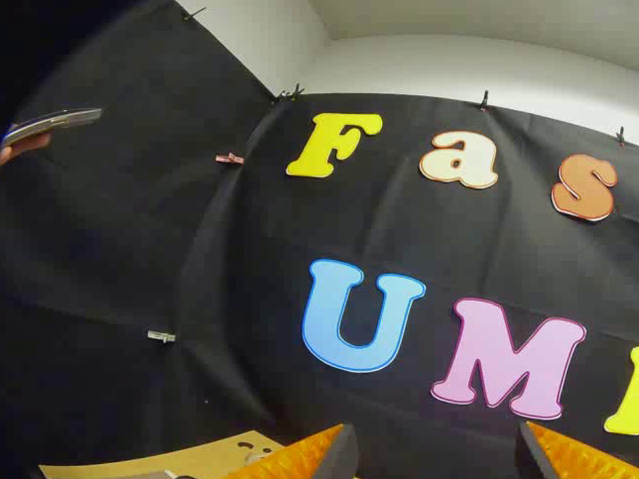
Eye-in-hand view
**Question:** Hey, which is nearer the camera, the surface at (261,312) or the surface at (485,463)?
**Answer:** the surface at (485,463)

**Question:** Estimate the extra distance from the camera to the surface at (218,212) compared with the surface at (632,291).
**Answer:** 0.701 metres

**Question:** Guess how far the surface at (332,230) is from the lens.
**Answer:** 1.006 metres

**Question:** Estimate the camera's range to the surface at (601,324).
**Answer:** 0.551 metres

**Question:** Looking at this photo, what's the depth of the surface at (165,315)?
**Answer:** 1.043 metres

